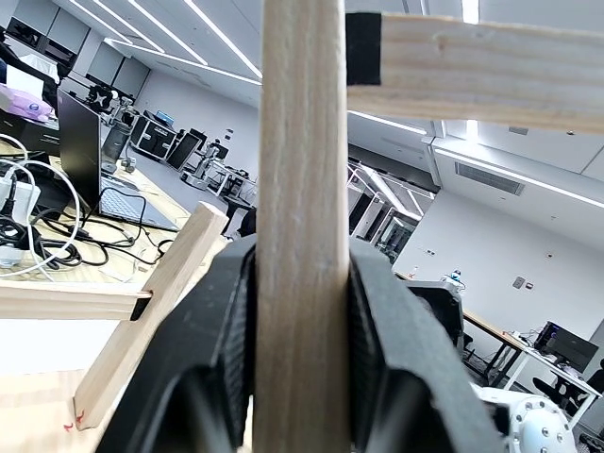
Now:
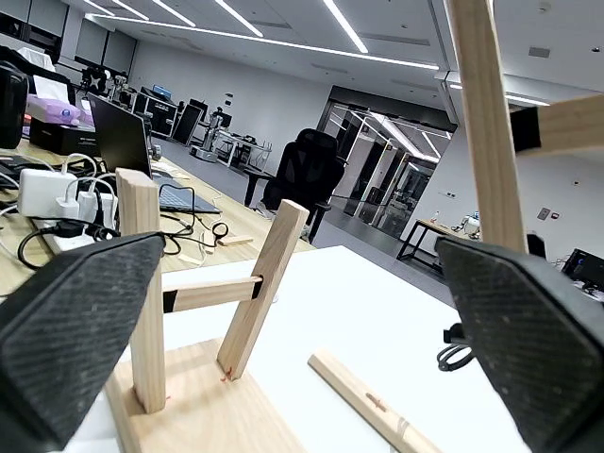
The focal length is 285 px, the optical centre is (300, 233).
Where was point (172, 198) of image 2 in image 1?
[124, 207]
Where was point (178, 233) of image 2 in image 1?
[114, 243]
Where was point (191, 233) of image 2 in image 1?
[130, 246]
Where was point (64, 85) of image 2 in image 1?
[41, 81]
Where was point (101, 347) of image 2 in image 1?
on the gripper
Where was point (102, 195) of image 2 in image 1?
[19, 184]
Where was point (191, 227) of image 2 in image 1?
[133, 240]
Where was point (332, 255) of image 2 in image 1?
hidden
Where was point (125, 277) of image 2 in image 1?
moved
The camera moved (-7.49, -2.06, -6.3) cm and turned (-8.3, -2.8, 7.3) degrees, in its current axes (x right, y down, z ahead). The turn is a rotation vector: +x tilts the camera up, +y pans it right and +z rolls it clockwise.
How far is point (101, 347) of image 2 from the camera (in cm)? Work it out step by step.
In image 1: it moves with the camera, so can't triangulate
Depth ≈ 6.2 cm
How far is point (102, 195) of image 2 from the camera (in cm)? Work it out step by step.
In image 1: (19, 184)
Lens distortion: small
Corrected for the turn = (19, 184) rotated by (8.3, 2.8, -7.3) degrees = (32, 179)
Shift in x = 32 - 102 = -70 px
Pixels from centre = 32 - 300 = -268 px
Depth = (focal length · move right - pixels from centre · move ahead) / shift = (285 · (-7.49) - (-268) · (-6.3)) / (-70) = (-2134.65 - 1688.4) / (-70) = -3823.05 / (-70) = 54.6 cm
